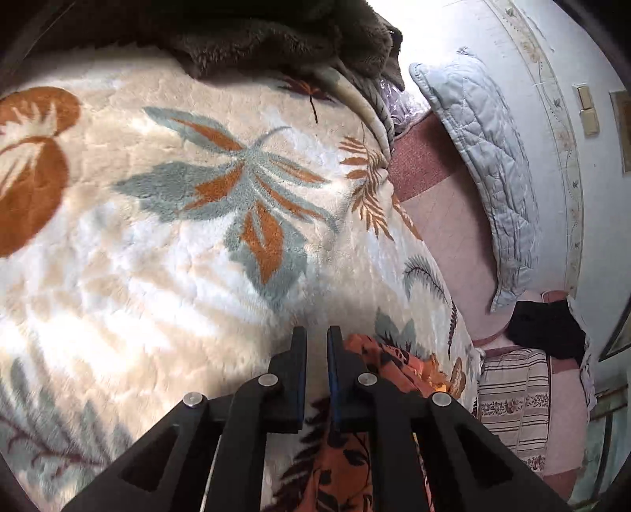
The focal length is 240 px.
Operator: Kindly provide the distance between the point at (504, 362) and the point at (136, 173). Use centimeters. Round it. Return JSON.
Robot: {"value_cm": 113}
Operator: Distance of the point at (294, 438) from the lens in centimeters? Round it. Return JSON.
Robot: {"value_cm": 13}
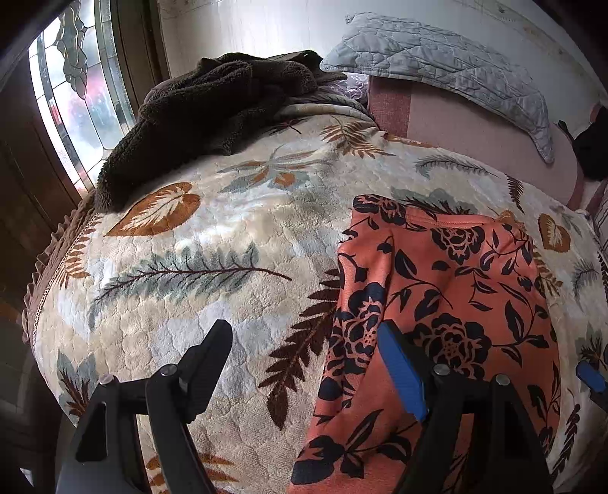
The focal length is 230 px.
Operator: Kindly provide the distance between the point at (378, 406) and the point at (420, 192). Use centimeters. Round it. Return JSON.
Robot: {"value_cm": 31}
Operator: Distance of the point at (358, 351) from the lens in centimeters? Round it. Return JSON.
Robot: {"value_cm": 14}
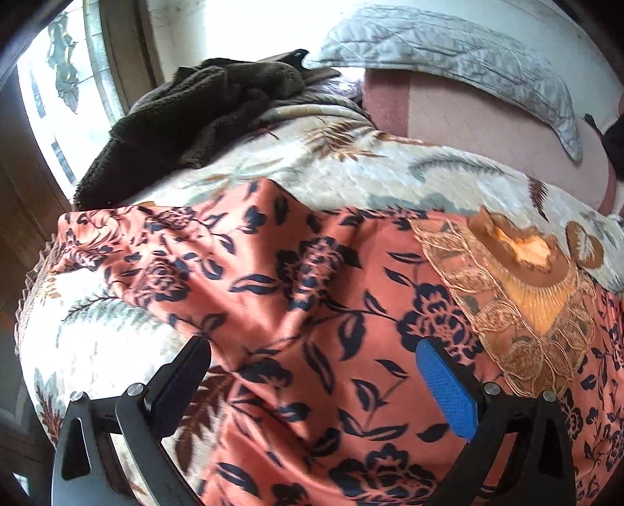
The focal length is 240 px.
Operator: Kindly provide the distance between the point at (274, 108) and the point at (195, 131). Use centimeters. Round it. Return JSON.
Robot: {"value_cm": 17}
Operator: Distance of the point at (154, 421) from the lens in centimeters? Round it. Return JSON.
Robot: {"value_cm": 5}
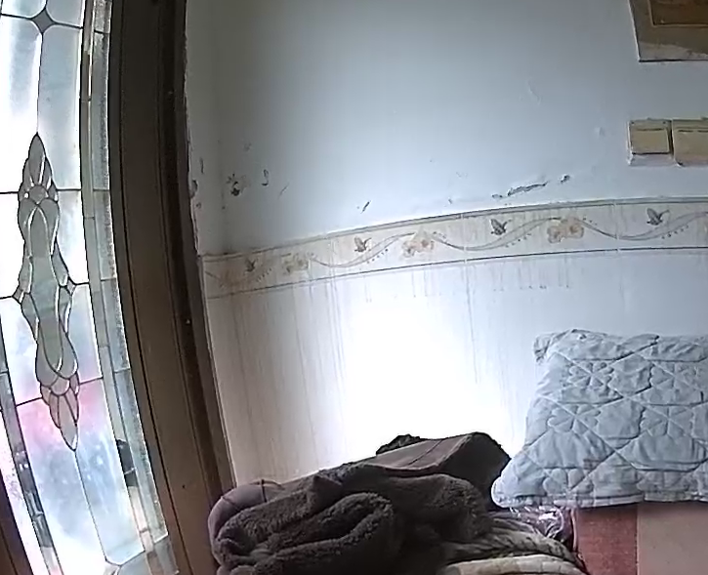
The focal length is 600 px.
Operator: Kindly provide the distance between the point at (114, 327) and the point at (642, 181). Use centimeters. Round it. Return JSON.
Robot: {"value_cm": 107}
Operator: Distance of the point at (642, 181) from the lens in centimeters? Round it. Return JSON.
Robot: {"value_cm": 103}
